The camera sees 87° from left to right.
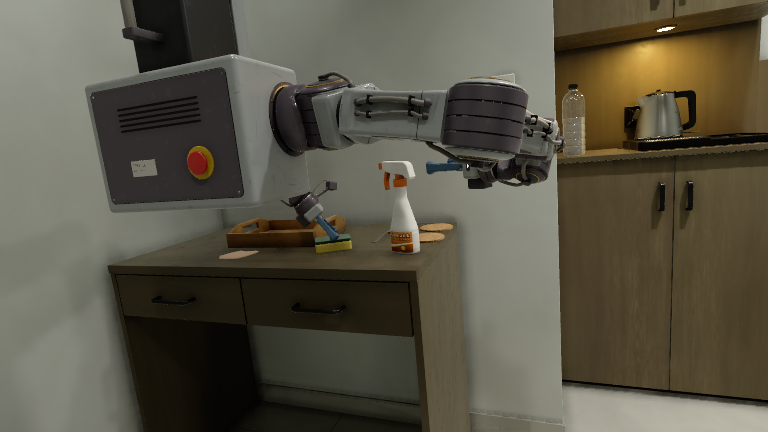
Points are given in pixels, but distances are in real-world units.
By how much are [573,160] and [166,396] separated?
62.95 inches

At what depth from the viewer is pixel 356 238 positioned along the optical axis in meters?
1.206

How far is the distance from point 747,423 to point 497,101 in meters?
1.655

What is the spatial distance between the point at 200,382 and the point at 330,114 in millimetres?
1296

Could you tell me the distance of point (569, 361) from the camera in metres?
1.616

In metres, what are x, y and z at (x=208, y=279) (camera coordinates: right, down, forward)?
(-0.454, 0.164, 1.049)

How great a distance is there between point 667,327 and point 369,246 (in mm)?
1182

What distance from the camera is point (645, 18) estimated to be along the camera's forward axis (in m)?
1.322

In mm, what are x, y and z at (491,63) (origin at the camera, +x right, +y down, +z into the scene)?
(316, -448, 1192)

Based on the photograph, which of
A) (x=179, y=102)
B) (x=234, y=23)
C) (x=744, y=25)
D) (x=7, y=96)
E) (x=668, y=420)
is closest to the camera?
(x=179, y=102)

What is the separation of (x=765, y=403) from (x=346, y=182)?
167.9 centimetres

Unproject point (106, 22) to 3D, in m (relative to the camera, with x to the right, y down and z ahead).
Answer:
(-0.832, -0.580, 1.216)

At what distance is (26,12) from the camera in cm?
102.3

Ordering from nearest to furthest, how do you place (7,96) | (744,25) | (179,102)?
1. (179,102)
2. (7,96)
3. (744,25)

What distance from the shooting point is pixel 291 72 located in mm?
661

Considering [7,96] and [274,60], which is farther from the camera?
[274,60]

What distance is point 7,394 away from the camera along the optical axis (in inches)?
37.88

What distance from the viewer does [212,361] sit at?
1505 millimetres

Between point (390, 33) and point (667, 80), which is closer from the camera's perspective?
point (390, 33)

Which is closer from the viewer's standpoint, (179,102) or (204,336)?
(179,102)

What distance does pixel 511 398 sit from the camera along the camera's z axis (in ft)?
4.482

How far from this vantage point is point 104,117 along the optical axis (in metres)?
0.630

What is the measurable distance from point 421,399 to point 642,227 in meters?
1.060
